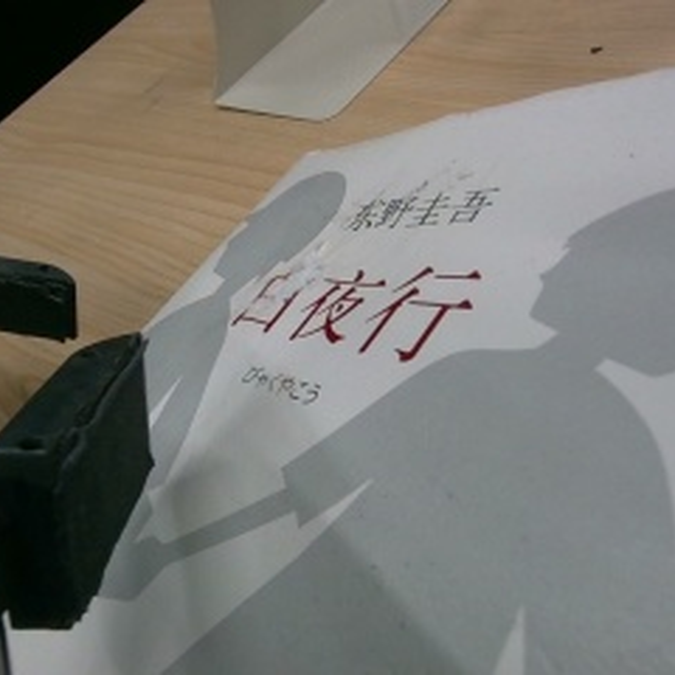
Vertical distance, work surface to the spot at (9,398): 0 centimeters.
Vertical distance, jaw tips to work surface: 5 centimeters.
